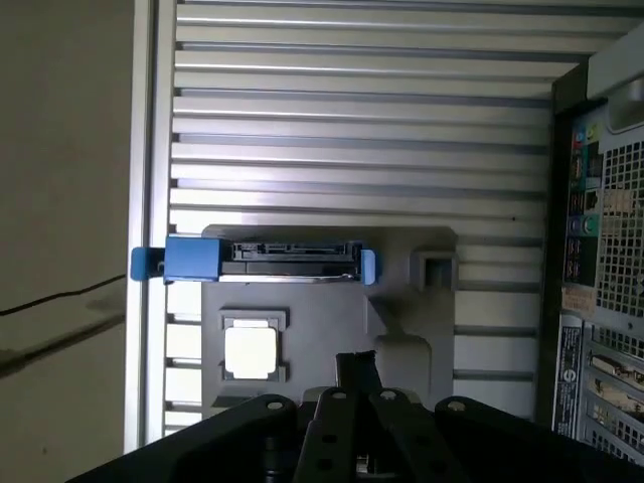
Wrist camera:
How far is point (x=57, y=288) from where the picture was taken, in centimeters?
119.7cm
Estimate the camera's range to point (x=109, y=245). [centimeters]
117.4cm
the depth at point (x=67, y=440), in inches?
46.9in
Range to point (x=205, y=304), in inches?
13.4in
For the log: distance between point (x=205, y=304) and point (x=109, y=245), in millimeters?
991mm
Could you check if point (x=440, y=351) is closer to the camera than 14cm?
No
